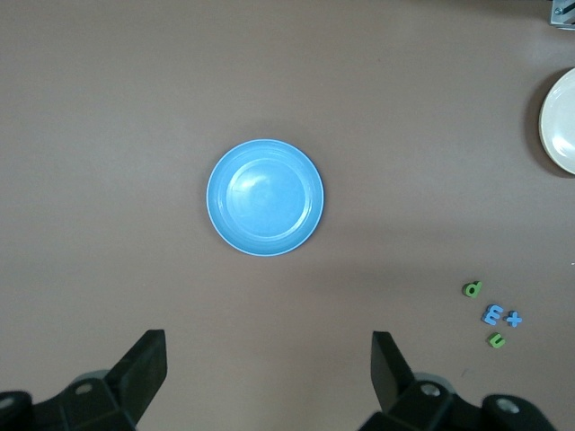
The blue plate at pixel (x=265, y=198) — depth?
About 615 millimetres
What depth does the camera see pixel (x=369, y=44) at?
About 608 millimetres
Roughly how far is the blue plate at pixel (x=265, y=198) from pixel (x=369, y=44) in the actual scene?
About 328 millimetres
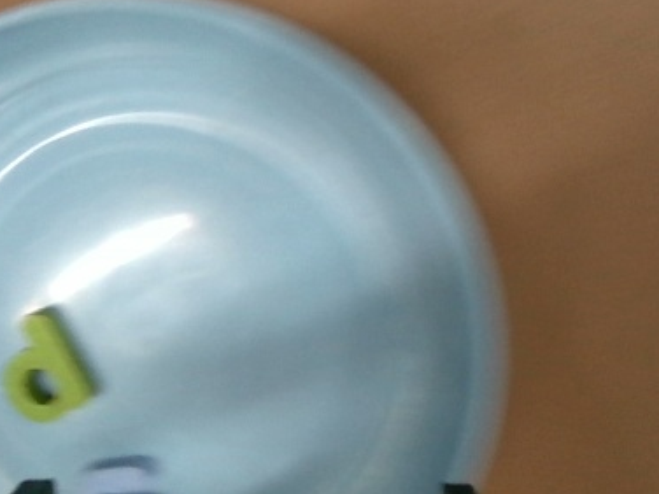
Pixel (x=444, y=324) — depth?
About 195 millimetres
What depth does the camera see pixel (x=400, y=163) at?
About 185 millimetres
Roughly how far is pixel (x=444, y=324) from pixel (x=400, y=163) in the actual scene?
About 48 millimetres
